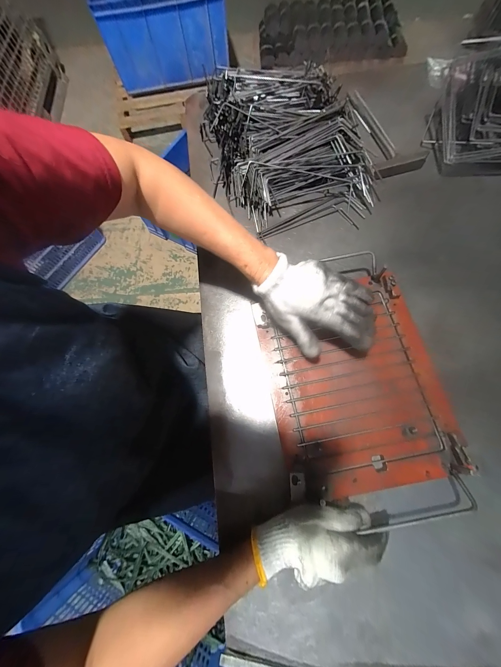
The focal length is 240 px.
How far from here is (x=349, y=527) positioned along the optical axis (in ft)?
0.904

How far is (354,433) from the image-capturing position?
13.20 inches

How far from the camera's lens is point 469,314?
0.395 meters

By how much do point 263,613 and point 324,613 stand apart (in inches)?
2.91

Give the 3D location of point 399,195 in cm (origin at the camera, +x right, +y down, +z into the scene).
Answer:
(28.6, -26.5, 46.3)

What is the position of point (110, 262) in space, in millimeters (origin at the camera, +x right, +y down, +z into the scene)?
(-750, -381, 1291)

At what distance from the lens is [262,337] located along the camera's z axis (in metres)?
0.390

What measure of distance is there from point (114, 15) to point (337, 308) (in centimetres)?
204.7

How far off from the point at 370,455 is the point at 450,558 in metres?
0.154

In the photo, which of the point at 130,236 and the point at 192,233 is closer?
the point at 192,233

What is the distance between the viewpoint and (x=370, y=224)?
456 millimetres

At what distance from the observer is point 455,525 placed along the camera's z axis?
0.320 metres

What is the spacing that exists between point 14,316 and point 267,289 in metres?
0.248

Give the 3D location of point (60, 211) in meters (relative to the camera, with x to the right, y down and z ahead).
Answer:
(-0.173, -0.111, 0.219)

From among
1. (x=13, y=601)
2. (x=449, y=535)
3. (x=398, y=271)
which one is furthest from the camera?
(x=398, y=271)

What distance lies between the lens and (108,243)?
131.1 centimetres

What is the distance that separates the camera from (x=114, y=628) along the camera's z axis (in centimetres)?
23.7

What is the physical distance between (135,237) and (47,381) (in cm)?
138.2

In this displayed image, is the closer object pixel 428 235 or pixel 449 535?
pixel 449 535

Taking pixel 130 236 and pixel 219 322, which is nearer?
pixel 219 322

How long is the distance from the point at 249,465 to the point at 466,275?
0.479 meters

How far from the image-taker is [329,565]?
249 mm

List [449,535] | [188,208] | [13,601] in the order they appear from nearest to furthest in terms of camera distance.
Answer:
[13,601] < [188,208] < [449,535]
